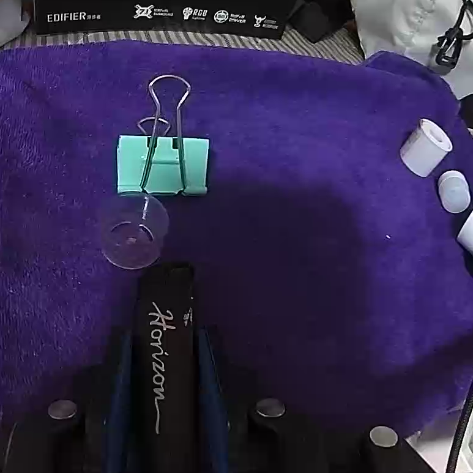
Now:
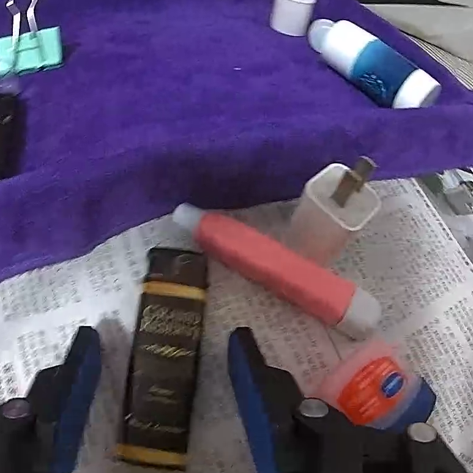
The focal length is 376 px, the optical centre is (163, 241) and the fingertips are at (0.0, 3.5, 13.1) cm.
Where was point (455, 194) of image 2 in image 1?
out of view
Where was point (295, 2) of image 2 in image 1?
[436, 146]
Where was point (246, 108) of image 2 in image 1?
[399, 308]
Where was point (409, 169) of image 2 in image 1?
out of view
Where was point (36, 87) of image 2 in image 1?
[172, 226]
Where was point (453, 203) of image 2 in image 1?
out of view
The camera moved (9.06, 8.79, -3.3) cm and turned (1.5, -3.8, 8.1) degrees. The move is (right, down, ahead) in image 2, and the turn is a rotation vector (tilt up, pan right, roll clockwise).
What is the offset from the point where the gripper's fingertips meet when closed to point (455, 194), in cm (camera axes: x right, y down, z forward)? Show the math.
Match in image 1: out of view, so can't triangulate
Depth by eye ≈ 16.7 cm
Right of the camera ≈ 16.8 cm
Down from the camera ≈ -2.7 cm
From the fingertips = (right, down, depth) - fingertips = (16.8, -2.7, 16.7) - (0.0, 3.5, 13.1) = (16.8, -6.2, 3.6) cm
Between the fingers? no
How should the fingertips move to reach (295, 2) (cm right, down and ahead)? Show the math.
Match in image 1: (436, 146)
Lens distortion: too large to triangulate
Depth by eye ≈ 21.9 cm
Right of the camera ≈ 9.5 cm
Down from the camera ≈ -17.2 cm
From the fingertips = (right, down, depth) - fingertips = (9.5, -17.2, 21.9) - (0.0, 3.5, 13.1) = (9.5, -20.7, 8.8) cm
Between the fingers? no
